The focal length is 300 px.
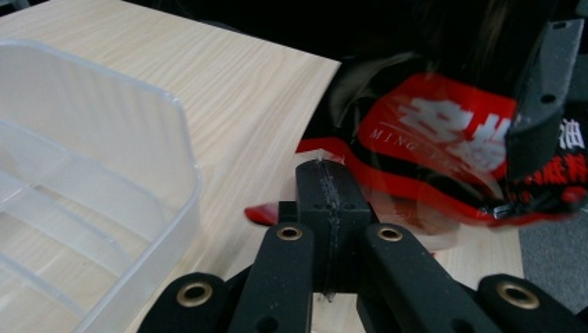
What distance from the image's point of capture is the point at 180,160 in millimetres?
182

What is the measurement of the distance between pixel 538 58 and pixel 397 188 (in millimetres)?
53

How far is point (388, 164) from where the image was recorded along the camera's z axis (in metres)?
0.100

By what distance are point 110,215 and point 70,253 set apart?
3.1 cm

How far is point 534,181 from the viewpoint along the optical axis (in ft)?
0.294

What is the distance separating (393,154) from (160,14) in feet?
1.438

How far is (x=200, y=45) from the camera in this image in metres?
0.368

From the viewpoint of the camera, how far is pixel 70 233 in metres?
0.194

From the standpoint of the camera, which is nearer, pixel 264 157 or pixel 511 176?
pixel 511 176

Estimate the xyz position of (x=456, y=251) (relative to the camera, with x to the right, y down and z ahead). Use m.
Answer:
(0.114, 0.060, 0.210)

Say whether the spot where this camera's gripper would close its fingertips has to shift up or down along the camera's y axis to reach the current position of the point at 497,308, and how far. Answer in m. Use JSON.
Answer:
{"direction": "down", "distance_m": 0.017}

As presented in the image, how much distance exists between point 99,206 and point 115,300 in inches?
3.90

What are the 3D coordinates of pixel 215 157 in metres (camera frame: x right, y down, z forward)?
(-0.065, -0.008, 0.250)

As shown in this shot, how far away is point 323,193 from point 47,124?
0.220m

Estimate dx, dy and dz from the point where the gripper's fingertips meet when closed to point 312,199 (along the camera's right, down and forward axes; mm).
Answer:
(-5, 1, -35)

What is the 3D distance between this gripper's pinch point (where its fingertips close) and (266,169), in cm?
13.7

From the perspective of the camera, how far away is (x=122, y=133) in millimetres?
191

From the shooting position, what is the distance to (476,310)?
0.048 meters

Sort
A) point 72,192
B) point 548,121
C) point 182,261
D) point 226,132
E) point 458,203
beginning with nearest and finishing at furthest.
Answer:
point 548,121
point 458,203
point 182,261
point 72,192
point 226,132

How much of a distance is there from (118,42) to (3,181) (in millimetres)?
228

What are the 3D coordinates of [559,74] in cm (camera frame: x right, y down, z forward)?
(6.5, -2.3, 7.3)

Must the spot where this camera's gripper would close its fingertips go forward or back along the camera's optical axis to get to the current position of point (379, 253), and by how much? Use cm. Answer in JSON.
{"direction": "back", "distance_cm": 5.0}

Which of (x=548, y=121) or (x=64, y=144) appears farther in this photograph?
(x=64, y=144)

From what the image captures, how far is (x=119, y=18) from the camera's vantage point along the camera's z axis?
0.398 metres

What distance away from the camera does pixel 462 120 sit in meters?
0.076

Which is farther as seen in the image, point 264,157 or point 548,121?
point 264,157

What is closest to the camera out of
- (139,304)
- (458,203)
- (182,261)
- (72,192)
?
(458,203)
